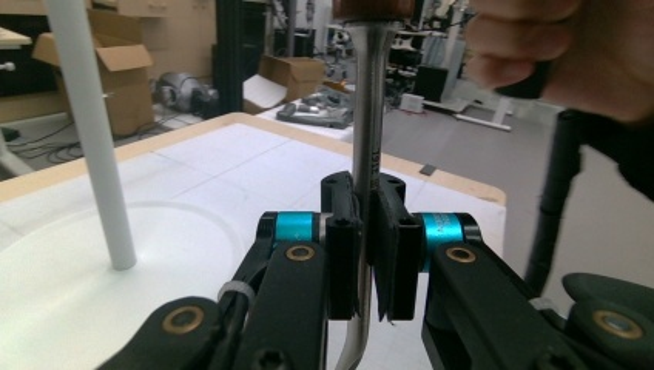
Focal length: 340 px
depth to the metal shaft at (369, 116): 0.09 m
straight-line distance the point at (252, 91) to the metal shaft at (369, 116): 2.74 m
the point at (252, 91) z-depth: 2.66 m
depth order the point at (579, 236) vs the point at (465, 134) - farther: the point at (465, 134)
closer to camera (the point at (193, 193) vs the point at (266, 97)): the point at (193, 193)
